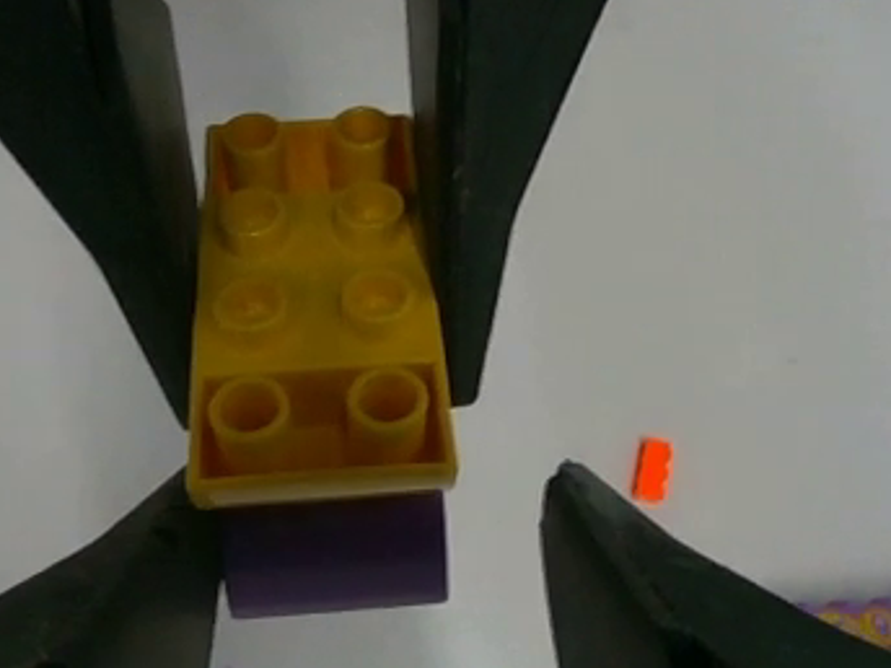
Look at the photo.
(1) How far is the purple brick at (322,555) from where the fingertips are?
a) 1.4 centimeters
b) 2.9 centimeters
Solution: a) 1.4 centimeters
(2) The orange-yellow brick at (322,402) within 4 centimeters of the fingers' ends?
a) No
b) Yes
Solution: b) Yes
